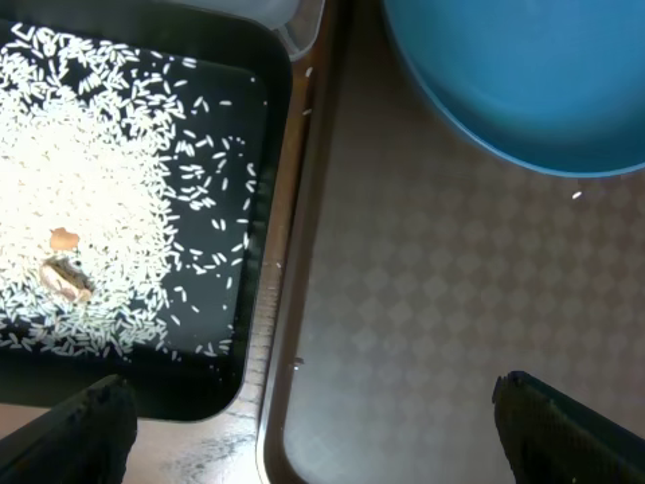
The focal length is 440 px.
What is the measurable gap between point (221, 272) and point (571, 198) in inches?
8.27

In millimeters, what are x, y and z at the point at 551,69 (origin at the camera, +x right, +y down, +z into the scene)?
(132, -100, 254)

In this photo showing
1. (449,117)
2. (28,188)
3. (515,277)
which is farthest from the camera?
(515,277)

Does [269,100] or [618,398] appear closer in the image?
[269,100]

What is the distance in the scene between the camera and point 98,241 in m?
0.23

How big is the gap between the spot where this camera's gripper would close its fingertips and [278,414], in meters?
0.17

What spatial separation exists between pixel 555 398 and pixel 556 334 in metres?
0.22

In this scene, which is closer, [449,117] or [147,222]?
[449,117]

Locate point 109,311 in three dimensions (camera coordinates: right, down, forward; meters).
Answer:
(-0.115, 0.037, 0.231)

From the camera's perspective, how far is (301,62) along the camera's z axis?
0.774 ft

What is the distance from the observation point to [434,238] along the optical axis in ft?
0.83

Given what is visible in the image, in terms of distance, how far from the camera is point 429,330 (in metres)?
0.26

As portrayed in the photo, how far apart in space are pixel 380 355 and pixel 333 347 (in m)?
0.03

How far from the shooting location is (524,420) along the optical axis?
8.4cm

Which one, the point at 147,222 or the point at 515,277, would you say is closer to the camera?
the point at 147,222

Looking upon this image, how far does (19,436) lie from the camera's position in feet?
0.22

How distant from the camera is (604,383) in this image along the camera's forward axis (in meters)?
0.27

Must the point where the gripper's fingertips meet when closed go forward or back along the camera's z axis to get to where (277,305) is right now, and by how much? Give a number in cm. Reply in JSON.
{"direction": "forward", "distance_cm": 14.6}

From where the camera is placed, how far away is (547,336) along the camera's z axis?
0.27 metres

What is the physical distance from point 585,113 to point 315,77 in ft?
0.52

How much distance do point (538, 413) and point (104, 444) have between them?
8.2cm

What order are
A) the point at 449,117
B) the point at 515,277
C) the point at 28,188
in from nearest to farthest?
1. the point at 449,117
2. the point at 28,188
3. the point at 515,277

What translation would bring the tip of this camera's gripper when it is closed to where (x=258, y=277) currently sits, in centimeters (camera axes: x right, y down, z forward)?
(-3.1, -1.5, 13.4)

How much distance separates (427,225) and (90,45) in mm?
204

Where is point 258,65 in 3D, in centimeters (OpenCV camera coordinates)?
(-3.3, -9.1, 22.4)

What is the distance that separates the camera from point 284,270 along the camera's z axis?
240 millimetres

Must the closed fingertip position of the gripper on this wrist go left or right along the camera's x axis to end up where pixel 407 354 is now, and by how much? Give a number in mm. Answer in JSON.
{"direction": "right", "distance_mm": 53}
